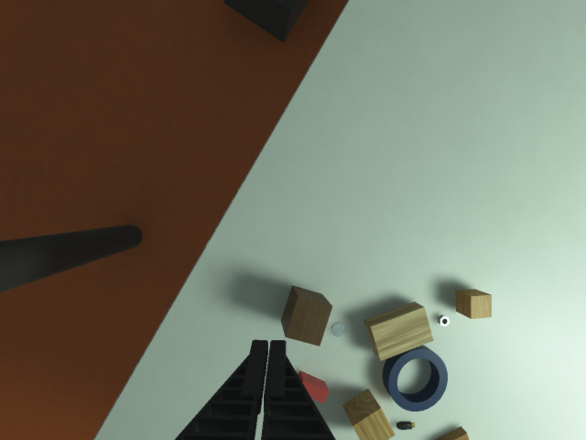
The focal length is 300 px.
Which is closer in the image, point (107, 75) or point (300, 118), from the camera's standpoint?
point (300, 118)

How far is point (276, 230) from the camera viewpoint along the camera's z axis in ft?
1.622

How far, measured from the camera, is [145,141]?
112.7 centimetres

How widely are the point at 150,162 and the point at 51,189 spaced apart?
1.153 ft

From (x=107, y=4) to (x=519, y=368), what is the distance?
1.601 m

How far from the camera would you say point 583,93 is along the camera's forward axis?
0.565 metres

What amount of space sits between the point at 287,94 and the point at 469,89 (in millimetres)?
784

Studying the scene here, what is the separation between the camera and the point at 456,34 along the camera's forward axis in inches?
20.70

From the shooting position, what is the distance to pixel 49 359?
110.8 centimetres

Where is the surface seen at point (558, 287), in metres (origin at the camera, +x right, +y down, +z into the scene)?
(0.498, 0.126, 0.572)

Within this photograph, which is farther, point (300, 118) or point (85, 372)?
point (85, 372)

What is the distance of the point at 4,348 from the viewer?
3.563ft

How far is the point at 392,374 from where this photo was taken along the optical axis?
506 mm

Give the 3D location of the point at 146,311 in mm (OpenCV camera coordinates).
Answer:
(-554, 344, 1149)

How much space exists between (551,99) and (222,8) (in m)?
1.109

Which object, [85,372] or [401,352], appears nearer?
[401,352]

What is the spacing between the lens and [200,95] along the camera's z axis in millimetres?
1149

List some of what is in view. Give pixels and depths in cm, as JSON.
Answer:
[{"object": "nut", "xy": [445, 320], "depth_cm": 53.9}, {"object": "block", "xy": [306, 315], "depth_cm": 44.0}, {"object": "cube", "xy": [473, 303], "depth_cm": 50.6}, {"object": "coin", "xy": [338, 329], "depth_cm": 51.3}]
